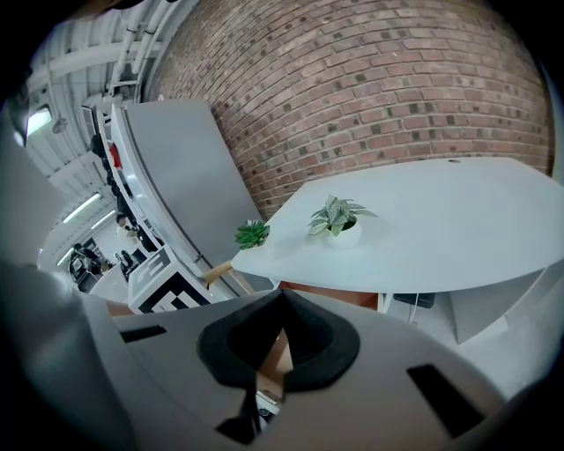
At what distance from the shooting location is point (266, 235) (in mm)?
254

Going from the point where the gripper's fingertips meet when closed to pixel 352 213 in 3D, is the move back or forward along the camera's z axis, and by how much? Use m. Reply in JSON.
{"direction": "forward", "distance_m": 0.070}

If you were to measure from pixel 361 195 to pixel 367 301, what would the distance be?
302 millimetres

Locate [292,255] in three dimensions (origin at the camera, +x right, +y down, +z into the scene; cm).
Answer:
(1.8, 6.1, 25.7)

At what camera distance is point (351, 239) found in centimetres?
19.4

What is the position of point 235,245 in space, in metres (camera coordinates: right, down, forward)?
(-0.287, 0.124, 0.781)

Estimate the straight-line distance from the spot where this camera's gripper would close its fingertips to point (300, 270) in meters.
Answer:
0.118

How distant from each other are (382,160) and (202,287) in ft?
2.503

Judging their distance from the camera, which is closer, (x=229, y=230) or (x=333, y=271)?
(x=333, y=271)

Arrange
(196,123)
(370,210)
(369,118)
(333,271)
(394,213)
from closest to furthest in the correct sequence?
(333,271) < (394,213) < (370,210) < (369,118) < (196,123)

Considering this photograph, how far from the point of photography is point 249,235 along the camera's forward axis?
0.241 meters

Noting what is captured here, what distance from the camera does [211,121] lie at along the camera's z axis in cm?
65.9

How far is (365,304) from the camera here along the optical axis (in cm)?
30.4

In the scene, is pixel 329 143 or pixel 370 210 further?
pixel 329 143

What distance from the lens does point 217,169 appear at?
2.309 feet

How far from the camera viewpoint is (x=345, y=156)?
57.5cm

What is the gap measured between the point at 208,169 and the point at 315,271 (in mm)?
757

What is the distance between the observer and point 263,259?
0.264 meters

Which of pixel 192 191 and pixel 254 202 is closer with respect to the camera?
pixel 192 191

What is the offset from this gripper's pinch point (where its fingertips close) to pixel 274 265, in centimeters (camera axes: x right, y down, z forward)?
(-0.9, 2.6, 14.6)

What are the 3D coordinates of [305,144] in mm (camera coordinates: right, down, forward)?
(117, -417, 627)

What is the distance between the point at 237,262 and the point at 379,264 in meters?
0.294

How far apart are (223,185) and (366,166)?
78.2 centimetres

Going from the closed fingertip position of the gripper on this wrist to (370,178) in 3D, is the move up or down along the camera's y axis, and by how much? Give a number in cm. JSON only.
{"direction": "up", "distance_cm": 23.4}

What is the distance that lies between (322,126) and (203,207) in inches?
28.21

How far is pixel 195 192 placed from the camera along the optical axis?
591 mm

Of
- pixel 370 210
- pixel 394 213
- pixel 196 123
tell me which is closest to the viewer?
pixel 394 213
